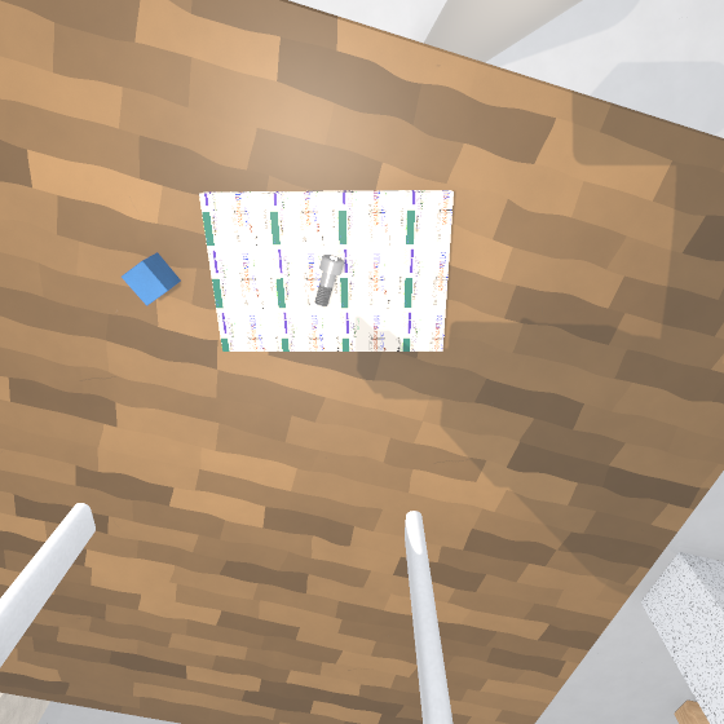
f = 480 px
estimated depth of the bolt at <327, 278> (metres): 0.386
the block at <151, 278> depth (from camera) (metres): 0.385
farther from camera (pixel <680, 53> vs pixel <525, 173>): pixel <680, 53>
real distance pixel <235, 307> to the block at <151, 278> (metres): 0.069
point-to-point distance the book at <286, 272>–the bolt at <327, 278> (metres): 0.039
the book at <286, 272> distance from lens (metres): 0.400
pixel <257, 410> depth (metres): 0.473
